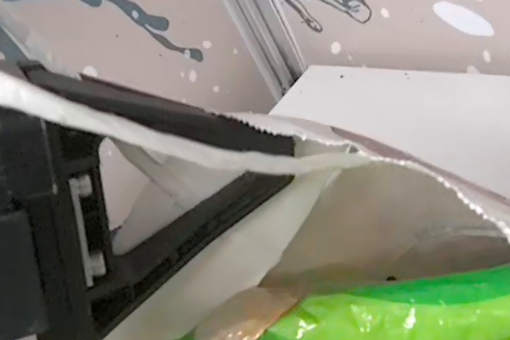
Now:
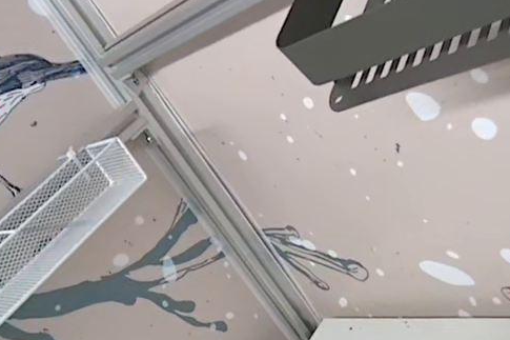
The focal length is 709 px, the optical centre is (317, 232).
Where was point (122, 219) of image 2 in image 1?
out of view
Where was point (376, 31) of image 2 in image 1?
out of view
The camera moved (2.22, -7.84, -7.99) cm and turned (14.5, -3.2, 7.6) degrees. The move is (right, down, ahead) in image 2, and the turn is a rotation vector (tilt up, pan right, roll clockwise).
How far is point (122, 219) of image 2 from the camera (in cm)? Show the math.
Same point in image 1: out of view, so can't triangulate
Depth ≈ 85.6 cm
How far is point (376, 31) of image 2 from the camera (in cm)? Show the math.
Same point in image 1: out of view, so can't triangulate
Depth ≈ 41.1 cm
